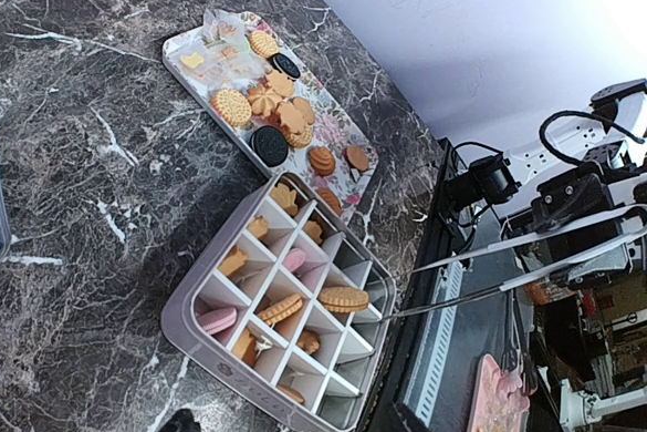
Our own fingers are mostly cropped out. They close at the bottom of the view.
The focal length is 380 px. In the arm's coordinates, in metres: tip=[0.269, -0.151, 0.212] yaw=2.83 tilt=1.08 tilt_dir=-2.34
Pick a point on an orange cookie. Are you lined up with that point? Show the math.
Orange cookie: at (321, 157)
Where the gripper would land if lowered straight down: (113, 406)
Offset right in the image ≈ 0.205 m
Offset up in the image ≈ 0.301 m
Image right, in the arm's axes = (cos(yaw), sin(yaw)) = (cos(2.83), sin(2.83)) = (-0.952, 0.307)
Image up, in the arm's axes = (-sin(yaw), cos(yaw)) = (-0.307, -0.952)
Move = offset right × image right + offset up × image up = 0.205 × (-0.952, 0.307) + 0.301 × (-0.307, -0.952) = (-0.288, -0.224) m
Goal = tip + move = (0.269, -0.151) + (-0.288, -0.224) = (-0.019, -0.375) m
Length of the move = √((-0.288)² + (-0.224)²) = 0.365 m
Lined up (within 0.02 m)? 0.365 ≥ 0.02, so no
